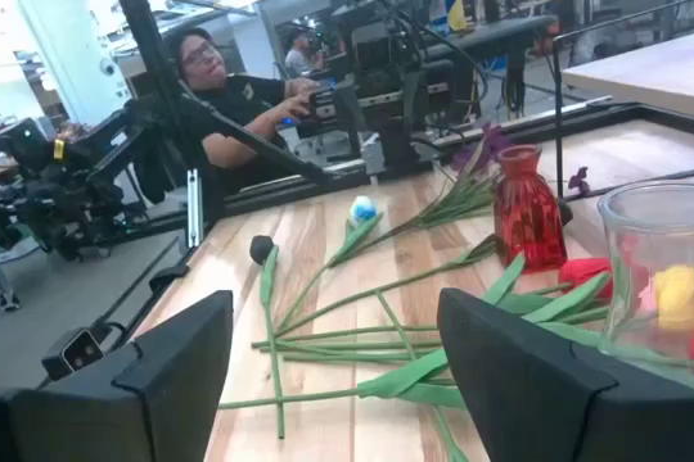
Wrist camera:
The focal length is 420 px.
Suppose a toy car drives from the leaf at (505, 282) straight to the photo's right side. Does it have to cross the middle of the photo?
no
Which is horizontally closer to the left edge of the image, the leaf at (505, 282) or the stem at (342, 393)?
the stem
